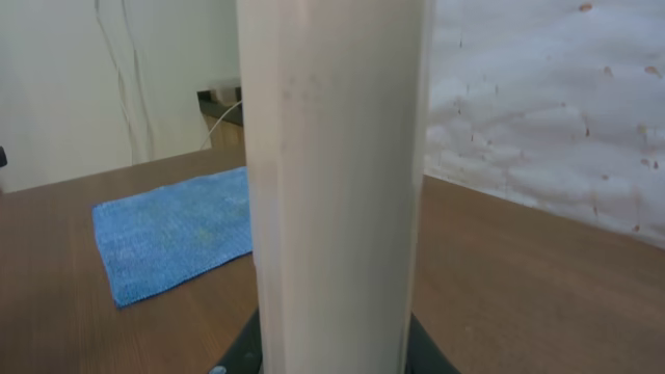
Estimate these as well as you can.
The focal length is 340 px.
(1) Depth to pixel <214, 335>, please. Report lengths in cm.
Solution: 29.2cm
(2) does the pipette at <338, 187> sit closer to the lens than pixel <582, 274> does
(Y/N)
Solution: Y
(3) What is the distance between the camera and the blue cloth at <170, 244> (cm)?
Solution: 42.7cm
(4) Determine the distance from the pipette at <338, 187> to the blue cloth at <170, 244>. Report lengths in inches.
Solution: 16.9in
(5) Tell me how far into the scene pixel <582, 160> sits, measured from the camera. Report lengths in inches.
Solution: 16.2in
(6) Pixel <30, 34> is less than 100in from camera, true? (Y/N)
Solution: Y
